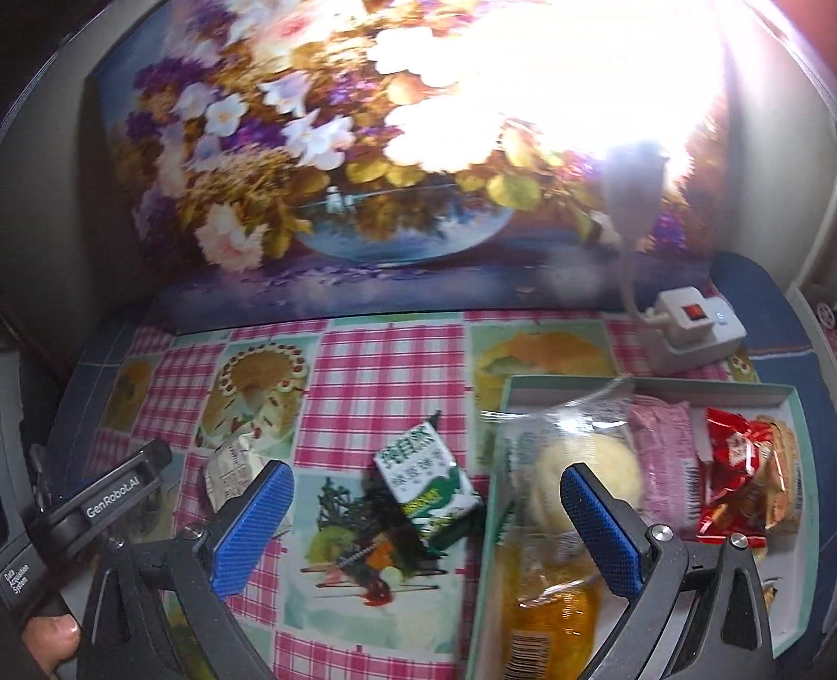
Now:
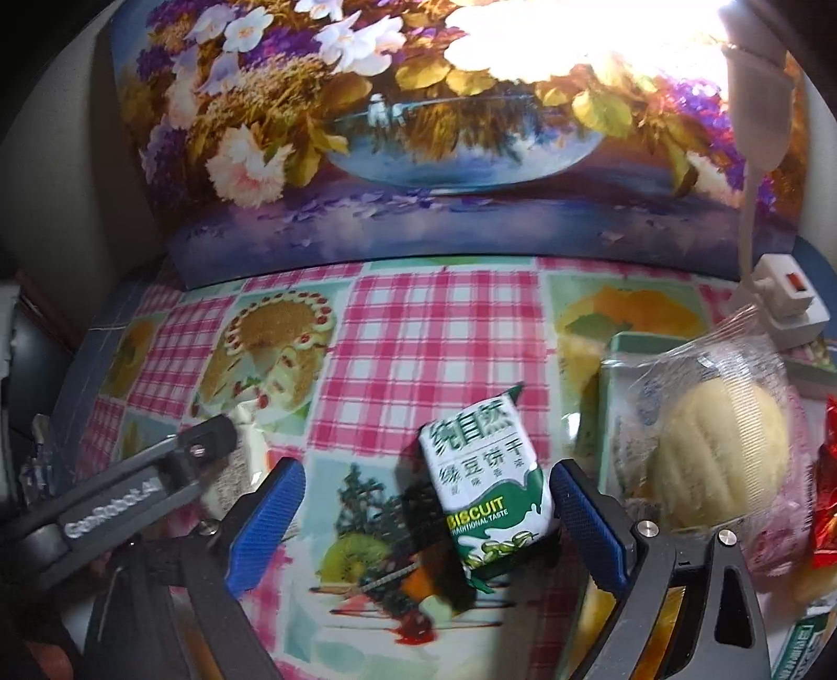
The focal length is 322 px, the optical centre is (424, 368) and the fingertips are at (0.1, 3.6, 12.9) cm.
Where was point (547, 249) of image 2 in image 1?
[472, 305]
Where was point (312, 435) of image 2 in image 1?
[296, 457]
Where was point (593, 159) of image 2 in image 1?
[506, 231]
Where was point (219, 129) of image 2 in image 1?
[206, 204]
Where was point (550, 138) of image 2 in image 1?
[470, 217]
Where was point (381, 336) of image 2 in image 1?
[343, 381]
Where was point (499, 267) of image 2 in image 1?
[433, 322]
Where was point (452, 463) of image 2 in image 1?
[398, 472]
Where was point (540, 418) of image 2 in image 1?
[459, 439]
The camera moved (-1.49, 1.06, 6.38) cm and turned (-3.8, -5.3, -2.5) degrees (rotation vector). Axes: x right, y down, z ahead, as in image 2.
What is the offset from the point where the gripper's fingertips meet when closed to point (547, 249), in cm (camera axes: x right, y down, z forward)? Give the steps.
Same point in image 1: (472, 305)
Lens distortion: too large to triangulate
Depth ~ 19.1 cm
Right of the camera ~ 8.1 cm
Down from the camera ~ -7.8 cm
From the fingertips = (right, down, depth) - fingertips = (8.1, -7.8, 19.1) - (0.1, 3.6, 12.9) = (8.0, -11.4, 6.2) cm
Would the fingertips close on that exact spot? no
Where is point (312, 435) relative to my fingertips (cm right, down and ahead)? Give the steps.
Same point in image 1: (296, 457)
Lens distortion: too large to triangulate
Depth ~ 16.5 cm
Right of the camera ~ -6.1 cm
Down from the camera ~ 3.7 cm
From the fingertips = (right, down, depth) - fingertips = (-6.1, 3.7, 16.5) - (0.1, 3.6, 12.9) = (-6.2, 0.1, 3.6) cm
Would the fingertips close on that exact spot? no
